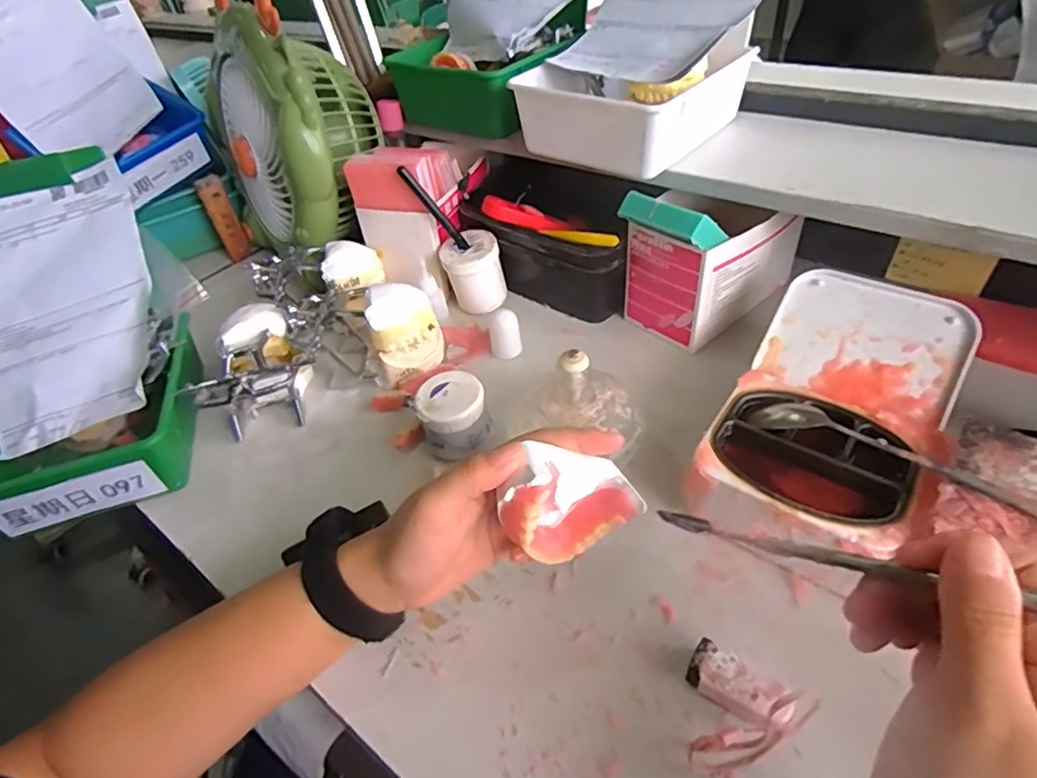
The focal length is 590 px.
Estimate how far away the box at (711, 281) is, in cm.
53.3
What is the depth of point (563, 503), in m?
0.282
